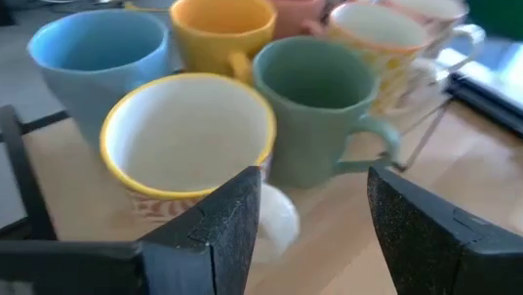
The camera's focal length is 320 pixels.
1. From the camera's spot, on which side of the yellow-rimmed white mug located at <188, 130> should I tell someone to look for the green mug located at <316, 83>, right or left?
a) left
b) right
b
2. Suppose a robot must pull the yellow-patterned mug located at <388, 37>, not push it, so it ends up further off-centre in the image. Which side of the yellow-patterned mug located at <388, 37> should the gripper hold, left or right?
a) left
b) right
b
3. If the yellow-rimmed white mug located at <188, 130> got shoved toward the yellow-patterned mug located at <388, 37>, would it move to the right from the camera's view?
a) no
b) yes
b
